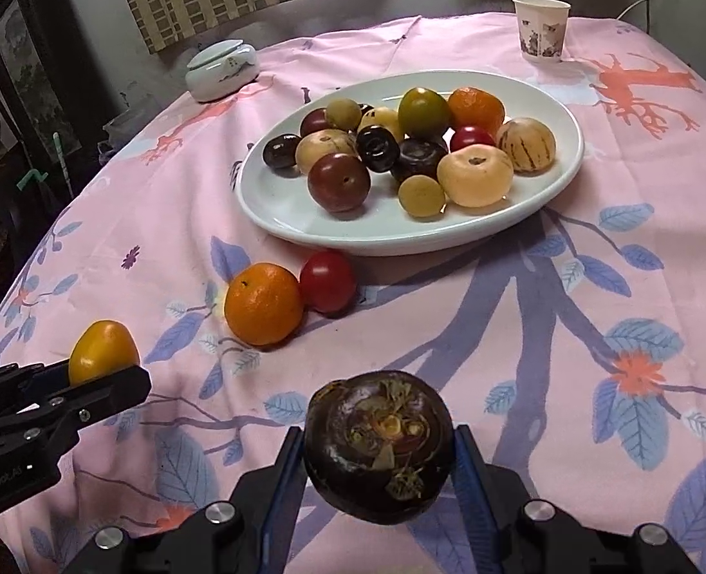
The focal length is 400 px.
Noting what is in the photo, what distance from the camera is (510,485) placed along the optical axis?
0.078m

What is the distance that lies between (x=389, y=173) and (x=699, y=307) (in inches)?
8.77

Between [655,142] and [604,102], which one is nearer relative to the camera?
[655,142]

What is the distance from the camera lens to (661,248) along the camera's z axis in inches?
7.10

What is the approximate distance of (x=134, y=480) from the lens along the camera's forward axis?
17.5 centimetres

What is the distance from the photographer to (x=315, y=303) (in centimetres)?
20.9

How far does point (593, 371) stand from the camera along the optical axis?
0.152 metres

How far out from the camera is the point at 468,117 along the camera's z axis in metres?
0.263

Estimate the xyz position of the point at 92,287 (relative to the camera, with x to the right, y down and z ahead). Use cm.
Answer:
(-25.3, -0.8, 32.6)

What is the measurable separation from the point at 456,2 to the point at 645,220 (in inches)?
43.15

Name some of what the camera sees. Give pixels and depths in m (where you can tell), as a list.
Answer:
- white oval plate (284,212)
- dark purple mangosteen (379,446): 0.098 m

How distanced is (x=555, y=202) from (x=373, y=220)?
11.8 cm

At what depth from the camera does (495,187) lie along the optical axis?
0.710 ft

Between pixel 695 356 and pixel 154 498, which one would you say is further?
pixel 154 498

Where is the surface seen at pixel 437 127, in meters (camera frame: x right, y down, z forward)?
(0.058, -0.115, 0.263)

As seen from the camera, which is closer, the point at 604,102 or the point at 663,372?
the point at 663,372

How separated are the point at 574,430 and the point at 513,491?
0.277 ft

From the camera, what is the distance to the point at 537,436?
0.143 m
